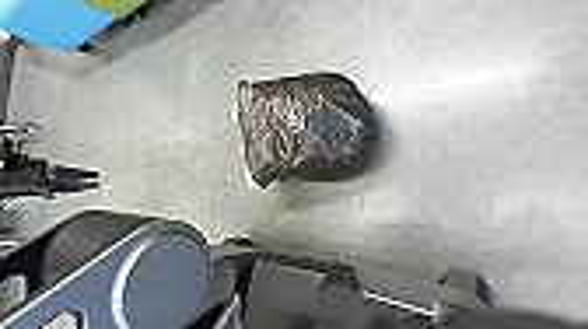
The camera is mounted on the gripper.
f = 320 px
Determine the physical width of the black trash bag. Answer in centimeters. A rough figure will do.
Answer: 30
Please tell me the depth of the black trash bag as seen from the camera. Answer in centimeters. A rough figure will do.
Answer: 68
